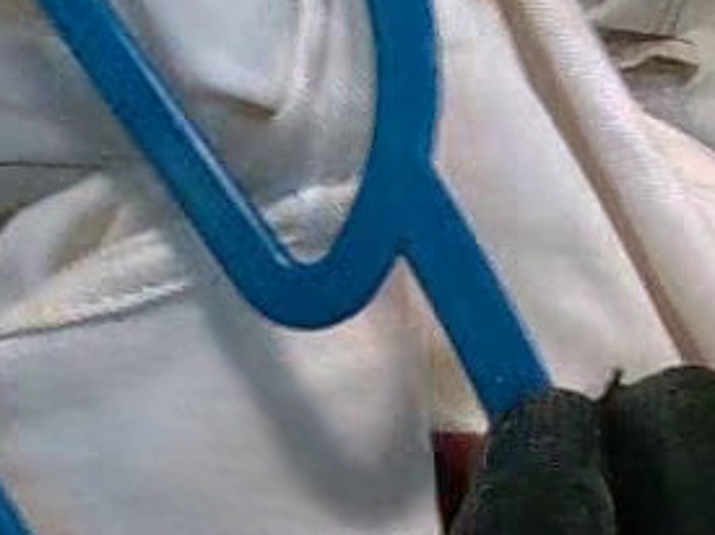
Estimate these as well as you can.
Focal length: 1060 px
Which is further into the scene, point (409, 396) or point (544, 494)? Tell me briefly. Point (409, 396).
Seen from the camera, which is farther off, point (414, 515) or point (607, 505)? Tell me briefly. Probably point (414, 515).
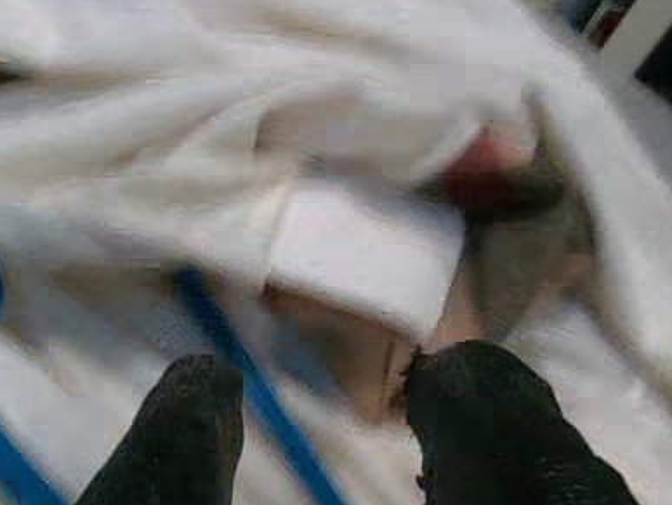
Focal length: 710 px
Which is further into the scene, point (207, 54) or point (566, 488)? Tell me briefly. Point (207, 54).
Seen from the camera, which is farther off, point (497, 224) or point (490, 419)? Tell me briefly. Probably point (497, 224).
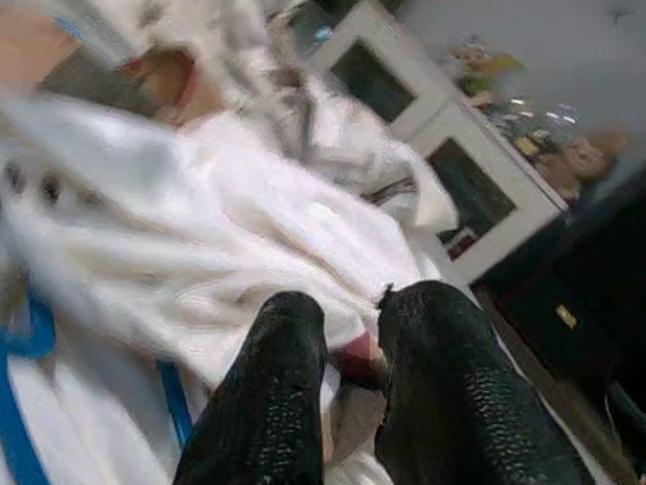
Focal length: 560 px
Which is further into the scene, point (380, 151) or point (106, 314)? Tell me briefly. Point (380, 151).
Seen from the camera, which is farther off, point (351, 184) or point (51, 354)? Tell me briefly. Probably point (351, 184).
